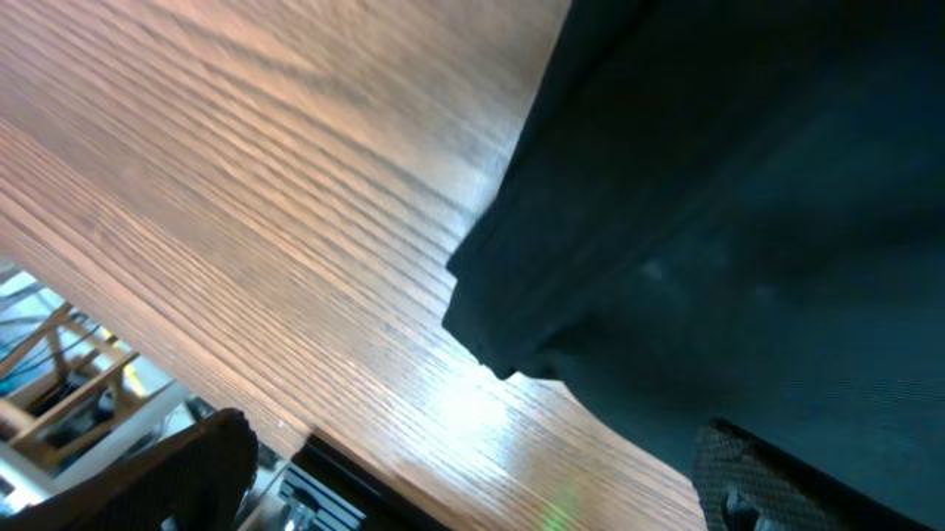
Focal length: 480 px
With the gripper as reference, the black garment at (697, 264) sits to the right.
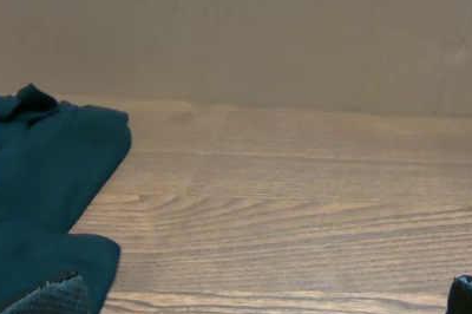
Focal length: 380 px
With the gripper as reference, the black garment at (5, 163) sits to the left.
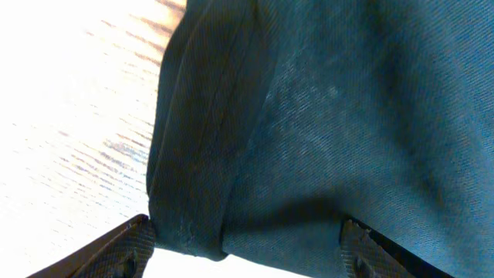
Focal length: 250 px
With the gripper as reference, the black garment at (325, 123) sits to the right.
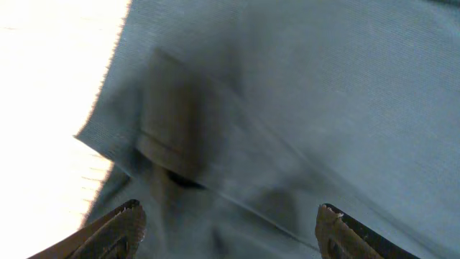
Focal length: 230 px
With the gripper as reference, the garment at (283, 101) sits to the right.
